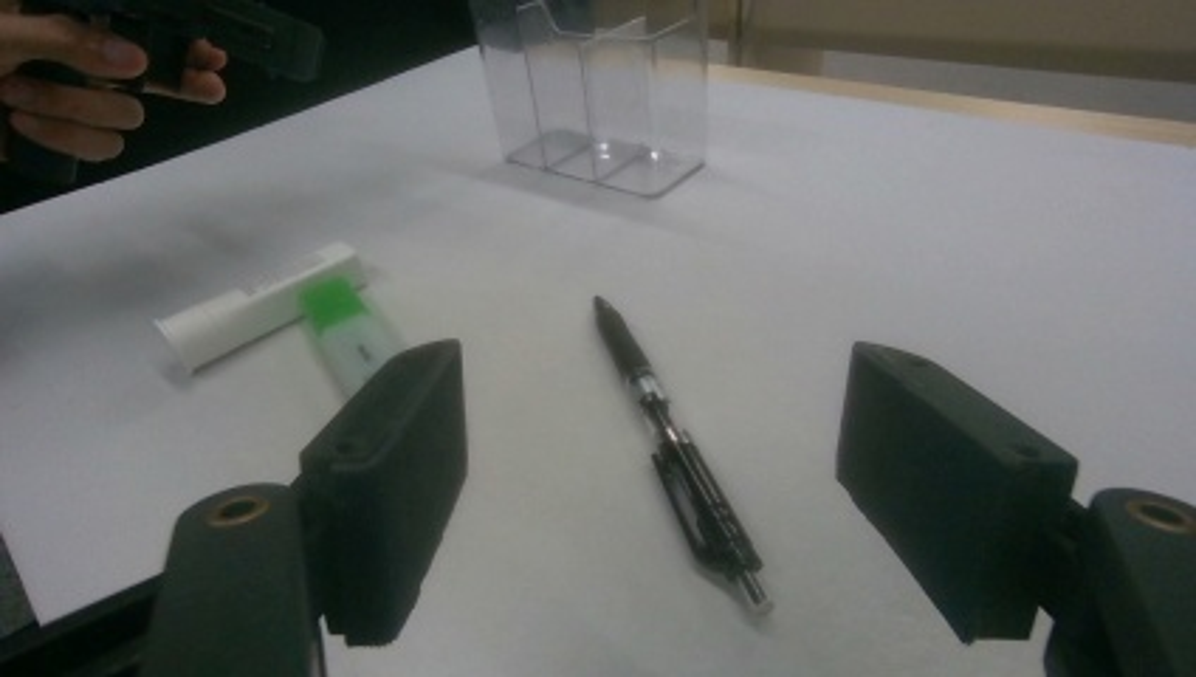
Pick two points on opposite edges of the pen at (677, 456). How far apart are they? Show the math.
Physical size ≈ 1.5 cm
Edge pixels: (654, 470), (696, 446)
Size in pixels = √((696 - 654)² + (470 - 446)²) = 48 px
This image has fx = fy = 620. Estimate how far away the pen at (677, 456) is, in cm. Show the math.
Distance from the camera = focal length · physical size / size in pixels = 620 · 1.5 / 48 = 19.4 cm
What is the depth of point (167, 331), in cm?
25.4
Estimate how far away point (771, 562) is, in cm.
17.4
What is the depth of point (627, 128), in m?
0.33
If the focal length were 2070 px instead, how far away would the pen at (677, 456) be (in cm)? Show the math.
Distance from the camera = focal length · physical size / size in pixels = 2070 · 1.5 / 48 = 64.7 cm
